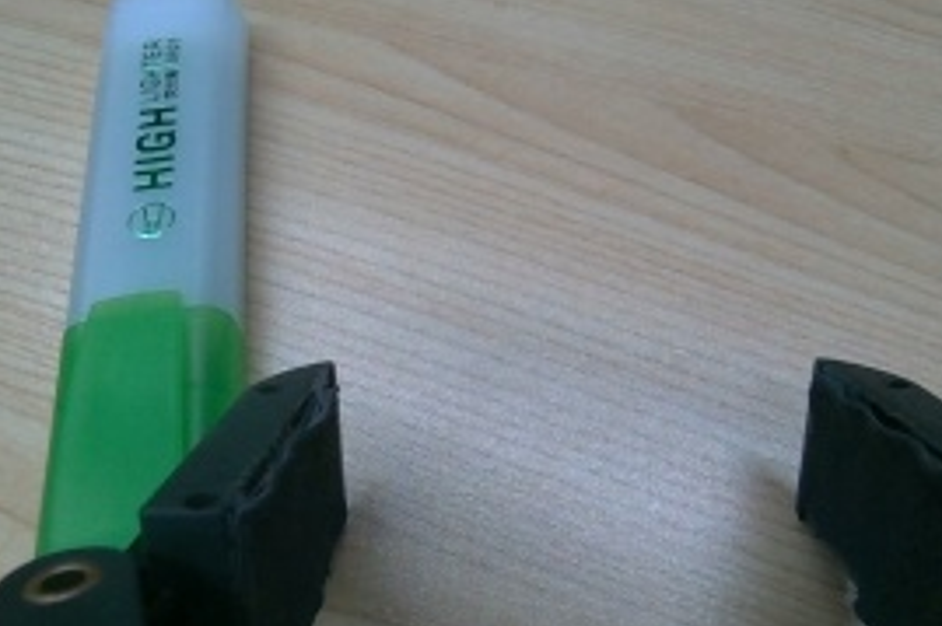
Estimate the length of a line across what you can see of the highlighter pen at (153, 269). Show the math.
Physical span ≈ 2.4 cm
Edges: (80, 260), (243, 280)
Span in the image = √((243 − 80)² + (280 − 260)²) = 164 px
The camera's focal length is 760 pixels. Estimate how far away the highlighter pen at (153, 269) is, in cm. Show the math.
Distance = focal length × physical span ÷ span in the image = 760 × 2.4 ÷ 164 = 11.1 cm
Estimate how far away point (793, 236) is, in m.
0.134
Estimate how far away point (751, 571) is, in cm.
10.5
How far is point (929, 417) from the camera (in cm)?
7.5
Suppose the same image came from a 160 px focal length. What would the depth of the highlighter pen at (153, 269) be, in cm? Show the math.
Distance = focal length × physical span ÷ span in the image = 160 × 2.4 ÷ 164 = 2.3 cm
